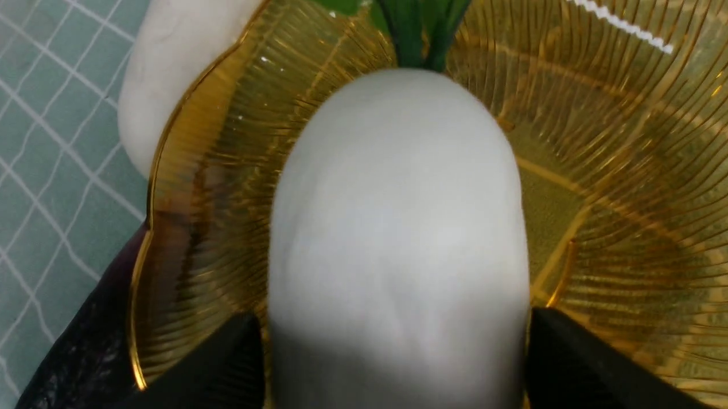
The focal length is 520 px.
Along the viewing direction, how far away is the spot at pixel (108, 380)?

roughly 22.4 cm

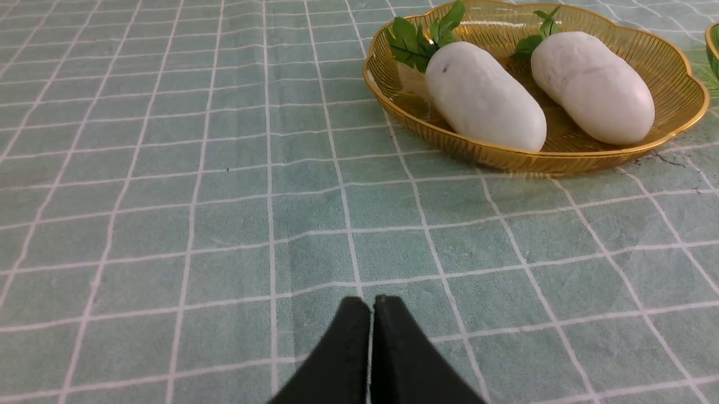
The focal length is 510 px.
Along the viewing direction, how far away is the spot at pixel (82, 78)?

roughly 45.1 cm

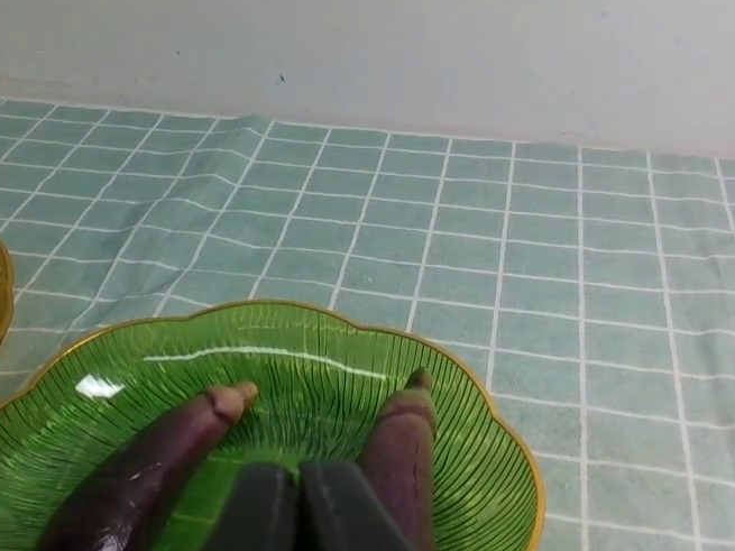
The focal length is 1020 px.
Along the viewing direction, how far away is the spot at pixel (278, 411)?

roughly 51.5 cm

